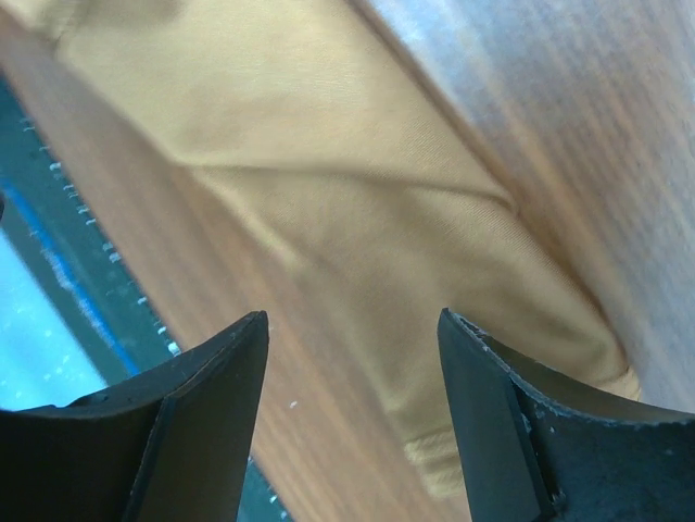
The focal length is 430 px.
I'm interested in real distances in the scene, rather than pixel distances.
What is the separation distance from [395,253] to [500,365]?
0.067 meters

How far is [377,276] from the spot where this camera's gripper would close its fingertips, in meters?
0.019

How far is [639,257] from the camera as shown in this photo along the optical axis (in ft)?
0.415

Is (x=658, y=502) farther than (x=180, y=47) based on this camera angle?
No

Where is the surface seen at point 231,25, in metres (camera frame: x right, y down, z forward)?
(-0.041, -0.080, 0.139)

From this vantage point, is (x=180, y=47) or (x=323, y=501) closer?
(x=180, y=47)

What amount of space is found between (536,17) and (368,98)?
0.168 feet

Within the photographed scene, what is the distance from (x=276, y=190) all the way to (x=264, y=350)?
58mm

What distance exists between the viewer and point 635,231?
124 mm

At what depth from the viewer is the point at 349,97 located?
0.134 metres

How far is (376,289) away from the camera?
160 mm

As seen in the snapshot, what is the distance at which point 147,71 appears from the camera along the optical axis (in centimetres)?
15.1

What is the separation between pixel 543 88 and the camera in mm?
121

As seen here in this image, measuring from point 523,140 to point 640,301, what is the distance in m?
0.062

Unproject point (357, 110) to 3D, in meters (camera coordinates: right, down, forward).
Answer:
(0.000, -0.050, 0.135)

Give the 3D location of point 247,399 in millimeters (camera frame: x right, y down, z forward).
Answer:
(-31, 37, 120)

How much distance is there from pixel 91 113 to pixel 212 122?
11.8cm

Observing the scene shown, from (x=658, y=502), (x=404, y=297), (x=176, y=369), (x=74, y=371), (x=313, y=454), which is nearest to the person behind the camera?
(x=658, y=502)

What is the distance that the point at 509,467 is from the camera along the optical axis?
8.2 cm

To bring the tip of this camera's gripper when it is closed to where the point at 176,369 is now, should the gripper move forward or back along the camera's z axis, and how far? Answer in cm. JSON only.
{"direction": "back", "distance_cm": 5.8}

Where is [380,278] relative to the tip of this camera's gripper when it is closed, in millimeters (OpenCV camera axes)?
(10, -14, 8)

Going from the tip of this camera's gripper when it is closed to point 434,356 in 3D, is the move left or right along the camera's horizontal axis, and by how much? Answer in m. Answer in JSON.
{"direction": "right", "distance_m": 0.031}

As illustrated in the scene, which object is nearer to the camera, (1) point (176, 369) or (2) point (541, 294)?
(1) point (176, 369)

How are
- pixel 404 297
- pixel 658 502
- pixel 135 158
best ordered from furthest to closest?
pixel 135 158, pixel 404 297, pixel 658 502

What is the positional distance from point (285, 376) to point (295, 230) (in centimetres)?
10.4

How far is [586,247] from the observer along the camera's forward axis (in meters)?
0.133

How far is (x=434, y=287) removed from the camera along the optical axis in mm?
151
